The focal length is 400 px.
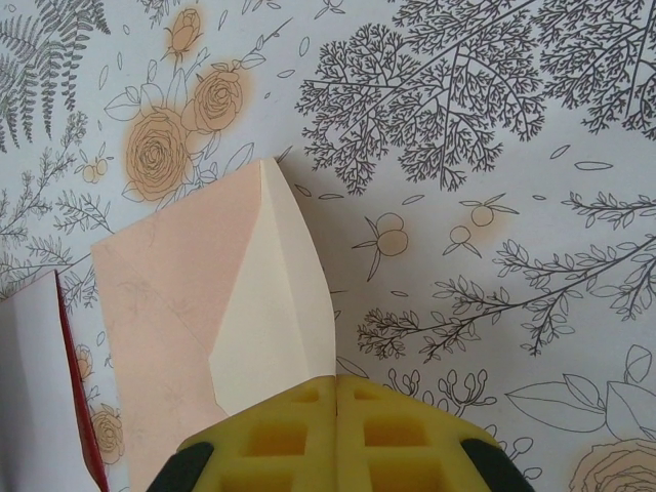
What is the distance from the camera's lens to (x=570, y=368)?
0.381 feet

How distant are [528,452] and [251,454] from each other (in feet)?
0.309

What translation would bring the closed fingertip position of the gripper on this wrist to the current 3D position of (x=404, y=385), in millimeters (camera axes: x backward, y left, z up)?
(-43, -24, -12)

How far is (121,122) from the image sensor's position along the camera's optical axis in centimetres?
19.7

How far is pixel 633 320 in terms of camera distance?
110mm

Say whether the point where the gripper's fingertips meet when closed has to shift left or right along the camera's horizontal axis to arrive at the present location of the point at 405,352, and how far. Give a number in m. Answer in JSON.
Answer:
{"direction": "right", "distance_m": 0.024}

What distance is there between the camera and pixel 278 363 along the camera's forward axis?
153 mm

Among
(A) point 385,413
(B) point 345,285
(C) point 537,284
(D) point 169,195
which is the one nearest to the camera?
(A) point 385,413

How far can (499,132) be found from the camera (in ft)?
0.411

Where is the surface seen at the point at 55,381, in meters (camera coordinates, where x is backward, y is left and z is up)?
(-0.216, 0.150, -0.074)

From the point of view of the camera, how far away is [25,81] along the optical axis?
231 millimetres

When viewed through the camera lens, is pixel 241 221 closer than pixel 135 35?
Yes

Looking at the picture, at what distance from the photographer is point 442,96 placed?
0.133 meters

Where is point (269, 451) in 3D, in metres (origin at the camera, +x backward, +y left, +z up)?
(-0.072, 0.011, -0.037)

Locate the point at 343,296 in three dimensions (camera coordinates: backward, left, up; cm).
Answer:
(-14.6, -0.5, -1.9)

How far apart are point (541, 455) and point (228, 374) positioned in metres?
0.116

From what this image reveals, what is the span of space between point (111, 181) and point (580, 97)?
0.202 m

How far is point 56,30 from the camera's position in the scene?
0.220 m

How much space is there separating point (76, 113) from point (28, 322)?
12.2 centimetres

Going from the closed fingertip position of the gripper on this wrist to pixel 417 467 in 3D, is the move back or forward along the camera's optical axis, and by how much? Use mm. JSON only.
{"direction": "back", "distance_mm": 35}

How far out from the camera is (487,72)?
127 mm

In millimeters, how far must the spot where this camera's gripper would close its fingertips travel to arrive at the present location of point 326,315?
48

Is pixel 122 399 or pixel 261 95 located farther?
pixel 122 399

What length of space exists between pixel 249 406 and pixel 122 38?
18.6cm

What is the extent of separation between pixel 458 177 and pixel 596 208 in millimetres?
40

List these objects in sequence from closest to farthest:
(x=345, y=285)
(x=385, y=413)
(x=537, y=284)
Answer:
(x=385, y=413) → (x=537, y=284) → (x=345, y=285)
